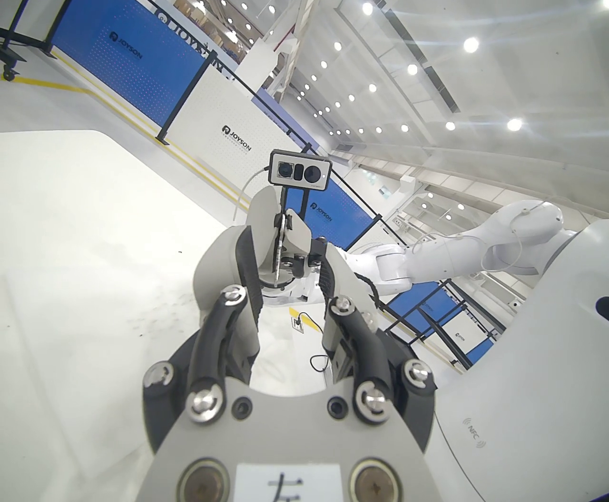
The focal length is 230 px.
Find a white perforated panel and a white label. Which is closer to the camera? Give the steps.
White perforated panel: at (214, 114), depth: about 248.4 cm
White label: at (287, 483), depth: about 4.7 cm
Compare the depths: 4.7 < 248.4
Closer: white label
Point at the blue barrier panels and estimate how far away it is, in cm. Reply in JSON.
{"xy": [142, 71], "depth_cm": 220.3}
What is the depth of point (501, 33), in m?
2.24
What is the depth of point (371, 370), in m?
0.07
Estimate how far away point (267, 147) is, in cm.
267.7
